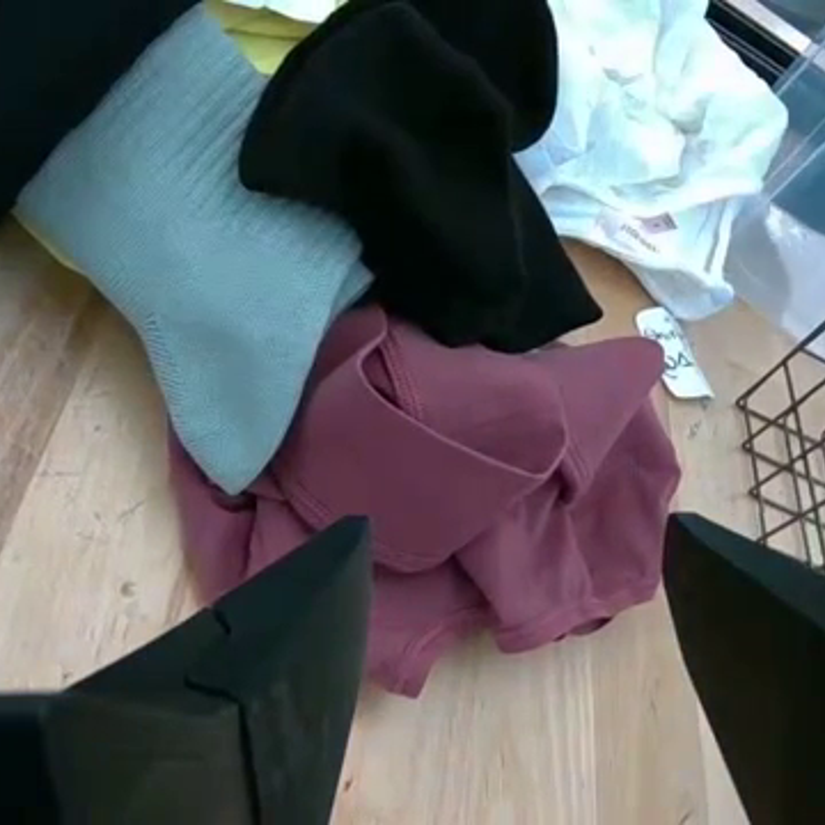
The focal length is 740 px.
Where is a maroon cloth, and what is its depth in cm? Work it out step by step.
Position in the image: (498, 454)
Edge pixels: (397, 691), (438, 345)
Size in the image = √((438 − 397)² + (691 − 345)²) = 348 px
Real size ≈ 10.2 cm
Depth = focal length × real size / size in the image = 740 × 10.2 / 348 = 21.7 cm
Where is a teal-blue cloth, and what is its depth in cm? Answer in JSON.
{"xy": [223, 264], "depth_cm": 20.5}
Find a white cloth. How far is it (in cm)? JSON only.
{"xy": [647, 163], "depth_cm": 36.4}
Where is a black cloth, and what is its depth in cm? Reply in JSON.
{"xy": [406, 99], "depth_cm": 21.6}
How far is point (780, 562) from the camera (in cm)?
8.6
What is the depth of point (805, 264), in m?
0.413
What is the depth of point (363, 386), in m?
0.191
